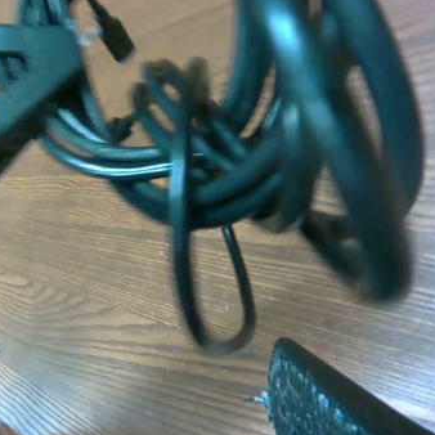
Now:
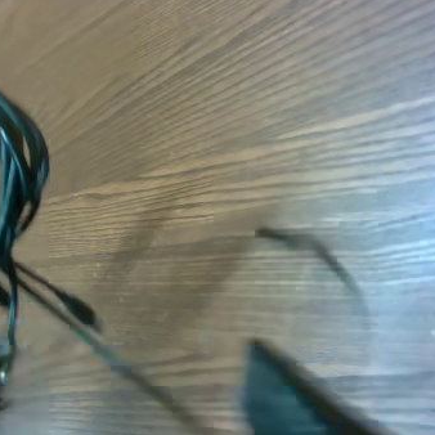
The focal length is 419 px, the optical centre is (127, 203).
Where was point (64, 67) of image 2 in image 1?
[174, 45]
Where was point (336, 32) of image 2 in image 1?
out of view
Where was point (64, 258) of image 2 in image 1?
[132, 229]
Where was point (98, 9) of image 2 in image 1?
out of view
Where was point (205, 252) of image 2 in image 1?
[284, 258]
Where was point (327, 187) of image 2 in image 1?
out of view
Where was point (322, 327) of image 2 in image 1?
[397, 361]
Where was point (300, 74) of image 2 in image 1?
out of view
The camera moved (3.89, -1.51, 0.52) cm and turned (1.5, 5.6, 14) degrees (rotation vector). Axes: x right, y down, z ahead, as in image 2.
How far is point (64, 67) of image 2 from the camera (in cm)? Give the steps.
Match in image 1: (174, 45)
Lens distortion: small
Corrected for the turn = (174, 45) rotated by (-1.5, -5.6, -14) degrees = (95, 56)
Shift in x = 95 - 64 = 31 px
Pixels from centre = 95 - 127 = -32 px
Depth = (focal length * move right - pixels from centre * move ahead) / shift = (419 * 3.89 - (-32) * 0.52) / 31 = (1629.91 - (-16.64)) / 31 = 1646.55 / 31 = 53.1 cm
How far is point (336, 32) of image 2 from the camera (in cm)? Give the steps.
Match in image 1: out of view, so can't triangulate
Estimated depth: about 30.2 cm
